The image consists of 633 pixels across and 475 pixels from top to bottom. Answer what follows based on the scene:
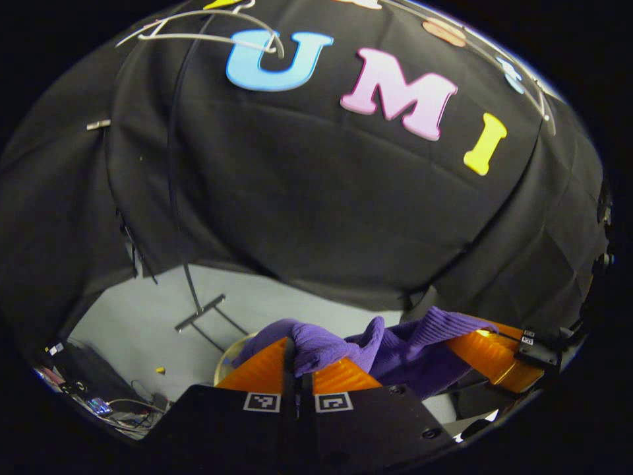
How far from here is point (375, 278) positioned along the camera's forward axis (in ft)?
2.642

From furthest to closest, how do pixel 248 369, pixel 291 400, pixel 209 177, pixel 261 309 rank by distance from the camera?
pixel 261 309 > pixel 209 177 > pixel 248 369 > pixel 291 400

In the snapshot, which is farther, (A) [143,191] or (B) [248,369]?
(A) [143,191]

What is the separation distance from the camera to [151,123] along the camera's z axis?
409 millimetres

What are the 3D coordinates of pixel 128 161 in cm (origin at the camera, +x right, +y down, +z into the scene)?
(-64.2, -31.2, 46.8)

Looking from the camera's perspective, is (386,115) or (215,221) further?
(215,221)

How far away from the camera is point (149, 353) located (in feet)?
1.649

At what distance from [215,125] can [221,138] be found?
5.3cm

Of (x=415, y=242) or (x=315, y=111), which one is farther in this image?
(x=415, y=242)

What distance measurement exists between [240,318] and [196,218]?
0.503 meters

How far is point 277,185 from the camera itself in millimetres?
618

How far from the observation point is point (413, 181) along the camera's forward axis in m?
0.546

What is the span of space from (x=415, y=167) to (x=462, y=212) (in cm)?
24.5

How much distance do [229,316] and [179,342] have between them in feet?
0.859

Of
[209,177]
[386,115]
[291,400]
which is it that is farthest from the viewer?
[209,177]

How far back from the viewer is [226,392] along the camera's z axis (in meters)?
0.056

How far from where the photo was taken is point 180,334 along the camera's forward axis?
2.100 feet

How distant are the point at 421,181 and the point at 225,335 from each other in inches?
37.45

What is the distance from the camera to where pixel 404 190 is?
568 mm

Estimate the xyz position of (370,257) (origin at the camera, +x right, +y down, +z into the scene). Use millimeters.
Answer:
(195, 81, 740)

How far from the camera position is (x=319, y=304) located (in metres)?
0.963

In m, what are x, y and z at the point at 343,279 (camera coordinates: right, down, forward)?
(0.109, 0.190, 0.827)

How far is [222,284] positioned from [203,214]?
1.309ft
